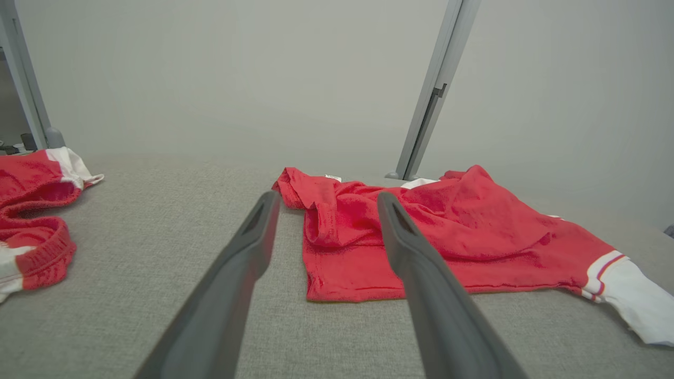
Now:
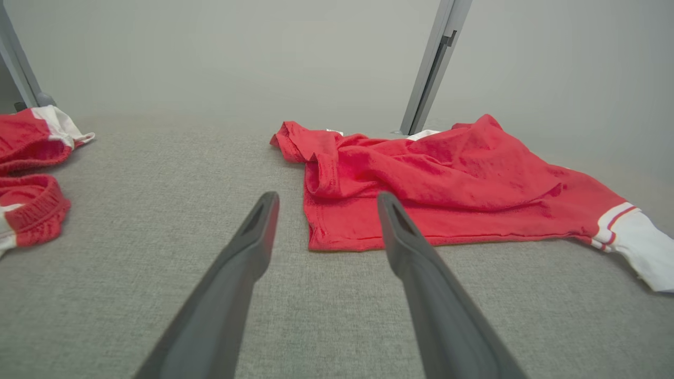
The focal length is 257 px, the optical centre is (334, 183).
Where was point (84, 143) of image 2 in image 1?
[93, 184]
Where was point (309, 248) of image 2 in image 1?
[307, 298]
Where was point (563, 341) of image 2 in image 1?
out of view
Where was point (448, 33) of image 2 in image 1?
[439, 86]
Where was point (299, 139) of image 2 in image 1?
[300, 185]
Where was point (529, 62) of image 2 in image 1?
[515, 112]
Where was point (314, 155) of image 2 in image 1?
[313, 203]
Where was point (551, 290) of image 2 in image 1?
[544, 343]
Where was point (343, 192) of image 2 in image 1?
[341, 241]
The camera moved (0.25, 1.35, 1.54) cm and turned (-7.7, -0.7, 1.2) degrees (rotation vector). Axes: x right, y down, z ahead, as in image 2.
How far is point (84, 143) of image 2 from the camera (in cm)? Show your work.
Same point in image 1: (93, 184)
Lens distortion: too large to triangulate
Depth ≈ 29.2 cm
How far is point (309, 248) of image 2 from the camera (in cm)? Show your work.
Same point in image 1: (307, 298)
Lens distortion: small
With the camera's turn undone = (307, 298) rotated by (7.7, 0.7, -1.2) degrees = (313, 259)
Shift in y = 259 - 248 = 11 px
Pixels from centre = 259 - 183 = 76 px
Depth = (focal length * move down - pixels from centre * move ahead) / shift = (257 * 1.35 - 76 * 1.54) / 11 = (346.95 - 117.04) / 11 = 229.91 / 11 = 20.9 cm
